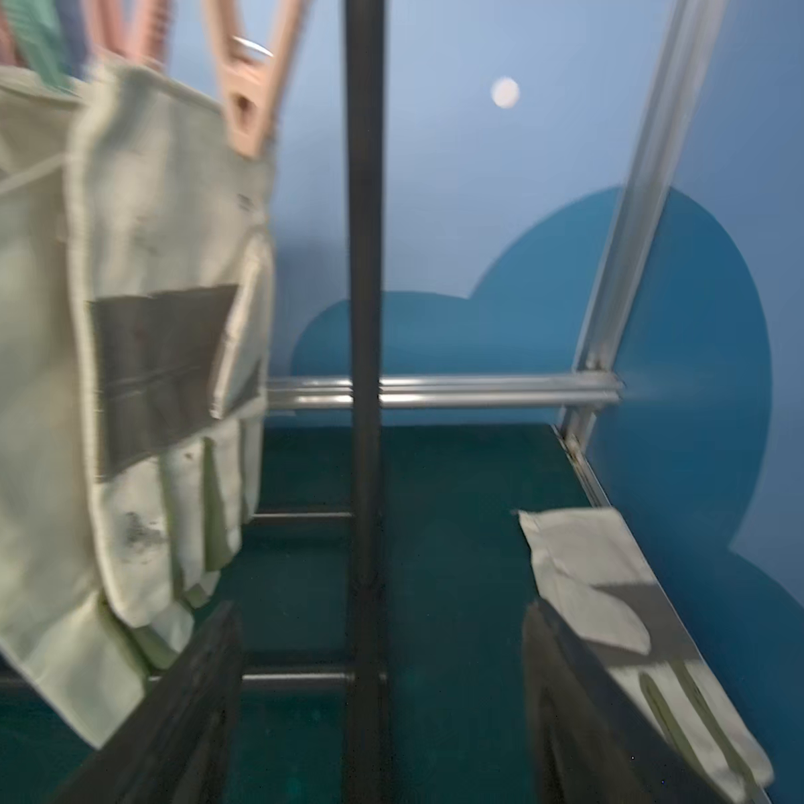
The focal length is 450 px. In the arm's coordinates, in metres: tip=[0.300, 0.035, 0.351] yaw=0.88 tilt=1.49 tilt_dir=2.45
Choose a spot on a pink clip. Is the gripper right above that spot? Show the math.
Pink clip: pixel (248, 117)
Spot straight below the gripper: below the image
Error right in the image ≈ -0.048 m
Error up in the image ≈ 0.141 m
Image right, in the arm's axes = (cos(yaw), sin(yaw)) = (cos(0.88), sin(0.88)) = (0.637, 0.771)
Image up, in the arm's axes = (-sin(yaw), cos(yaw)) = (-0.771, 0.637)
Move = error right × image right + error up × image up = -0.048 × (0.637, 0.771) + 0.141 × (-0.771, 0.637) = (-0.139, 0.053) m
Target = tip + move = (0.300, 0.035) + (-0.139, 0.053) = (0.161, 0.088) m
Length of the move = √((-0.139)² + 0.053²) = 0.149 m
Lined up (within 0.02 m)? 0.149 ≥ 0.02, so no
